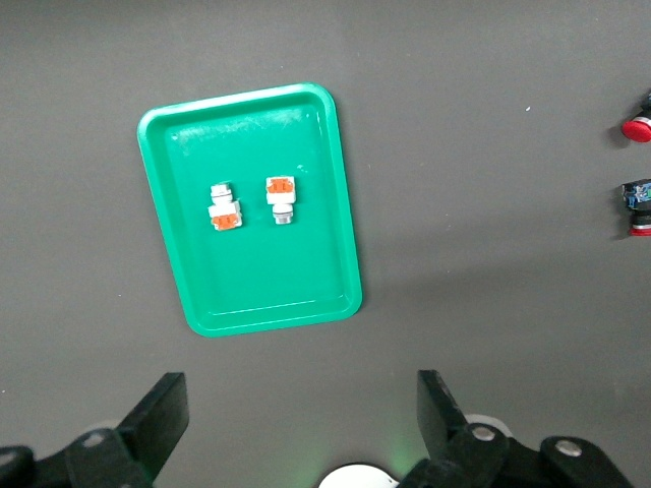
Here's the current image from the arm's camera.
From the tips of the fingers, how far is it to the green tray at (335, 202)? Distance is 40.3 centimeters.
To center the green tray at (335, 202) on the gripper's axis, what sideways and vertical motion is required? It's 1.9 centimeters to the right and 9.1 centimeters up.
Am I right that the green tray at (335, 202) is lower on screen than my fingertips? No.
